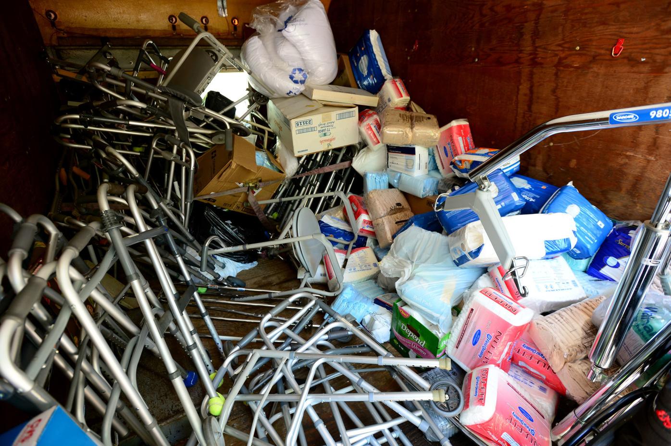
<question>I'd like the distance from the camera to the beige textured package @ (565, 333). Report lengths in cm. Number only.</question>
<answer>113</answer>
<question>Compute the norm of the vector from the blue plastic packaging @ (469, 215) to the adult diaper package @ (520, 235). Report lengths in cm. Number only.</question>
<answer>19</answer>
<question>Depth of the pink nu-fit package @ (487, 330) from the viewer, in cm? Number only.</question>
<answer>120</answer>
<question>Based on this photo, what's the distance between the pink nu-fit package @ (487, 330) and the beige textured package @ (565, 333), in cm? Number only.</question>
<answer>20</answer>
